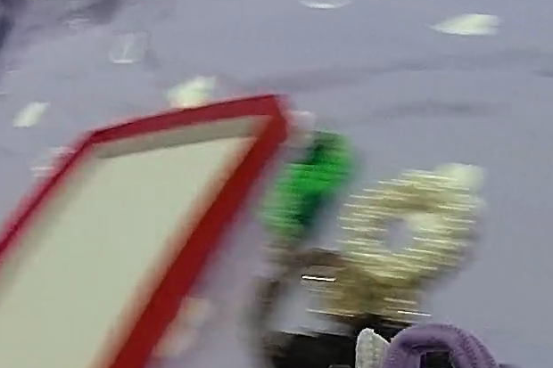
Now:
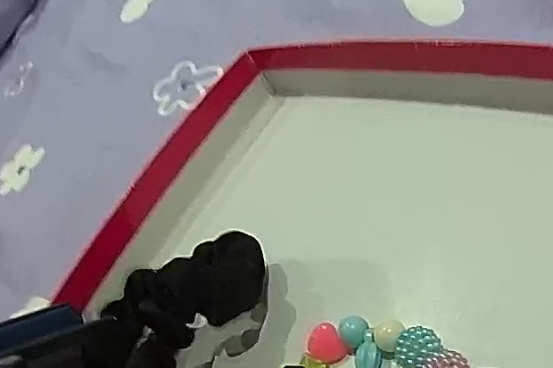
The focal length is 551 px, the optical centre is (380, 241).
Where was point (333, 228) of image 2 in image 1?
[118, 209]
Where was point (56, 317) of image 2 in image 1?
moved
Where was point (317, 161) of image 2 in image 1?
[116, 184]
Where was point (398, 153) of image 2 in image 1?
[152, 172]
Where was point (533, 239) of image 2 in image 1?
[197, 191]
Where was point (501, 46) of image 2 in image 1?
[194, 109]
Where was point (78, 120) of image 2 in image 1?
out of view
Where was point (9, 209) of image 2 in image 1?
out of view
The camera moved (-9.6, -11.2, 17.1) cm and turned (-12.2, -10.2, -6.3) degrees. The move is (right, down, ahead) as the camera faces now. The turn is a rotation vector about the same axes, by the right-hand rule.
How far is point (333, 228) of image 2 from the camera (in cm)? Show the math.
Match in image 1: (118, 209)
Lens distortion: too large to triangulate
Depth by eye ≈ 19.8 cm
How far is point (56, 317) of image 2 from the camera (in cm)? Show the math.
Match in image 1: it moved, so can't triangulate
Depth by eye ≈ 18.1 cm
